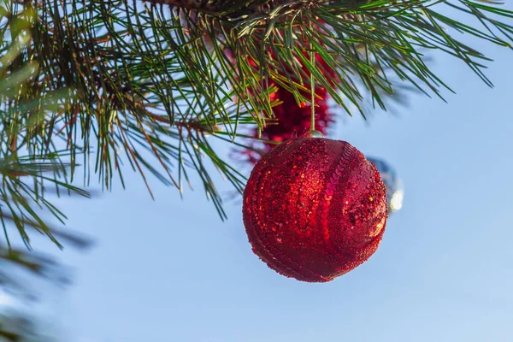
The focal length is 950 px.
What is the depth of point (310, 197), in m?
0.490
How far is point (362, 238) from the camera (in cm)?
50.1
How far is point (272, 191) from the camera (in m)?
0.495
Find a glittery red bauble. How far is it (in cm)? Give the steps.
Position in the image: (315, 208)
Opposite edges: (265, 261), (362, 155)
Size in pixels = sqrt((362 - 265)^2 + (261 - 155)^2) = 144 px
Actual size ≈ 7.5 cm
Depth = focal length * actual size / size in pixels = 950 * 7.5 / 144 = 49.5 cm
